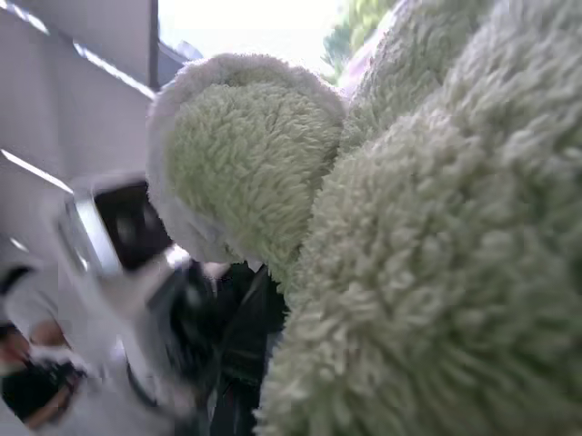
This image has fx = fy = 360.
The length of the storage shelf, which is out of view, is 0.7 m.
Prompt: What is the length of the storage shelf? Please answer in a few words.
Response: 0.7 m

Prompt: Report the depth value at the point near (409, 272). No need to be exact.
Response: Somewhere near 5 cm.

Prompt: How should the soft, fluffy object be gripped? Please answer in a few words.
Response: Gently, with light, even pressure.

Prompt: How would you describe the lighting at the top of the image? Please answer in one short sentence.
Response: The area at the top of the image is very bright and overexposed.

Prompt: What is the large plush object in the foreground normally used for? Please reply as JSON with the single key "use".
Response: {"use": "cuddling, play or decoration"}

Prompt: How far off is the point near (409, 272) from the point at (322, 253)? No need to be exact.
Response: It comes to 2 cm.

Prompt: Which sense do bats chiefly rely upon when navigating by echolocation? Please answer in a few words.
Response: Their sense of hearing.

